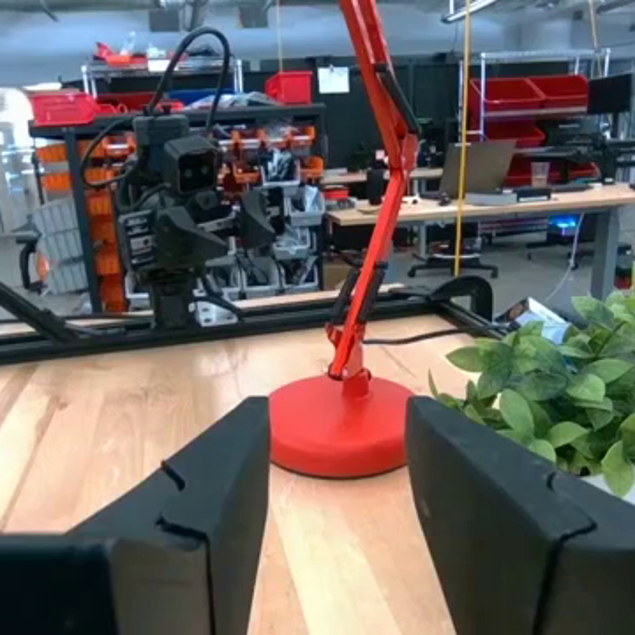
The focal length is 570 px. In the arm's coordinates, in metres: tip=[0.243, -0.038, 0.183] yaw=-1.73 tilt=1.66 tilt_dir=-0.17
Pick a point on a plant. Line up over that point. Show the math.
Plant: pixel (588, 408)
Where the gripper would land: below the image
Gap right in the image ≈ 0.137 m
Gap up in the image ≈ 0.158 m
Image right, in the arm's axes = (cos(yaw), sin(yaw)) = (cos(-1.73), sin(-1.73)) = (-0.159, -0.987)
Image up, in the arm's axes = (-sin(yaw), cos(yaw)) = (0.987, -0.159)
Move = gap right · image right + gap up · image up = 0.137 · (-0.159, -0.987) + 0.158 · (0.987, -0.159) = (0.134, -0.160) m
Goal = tip + move = (0.243, -0.038) + (0.134, -0.160) = (0.377, -0.198) m
Distance to move = √(0.134² + (-0.160)²) = 0.209 m
Lined up already (within 0.02 m)? 0.209 ≥ 0.02, so no
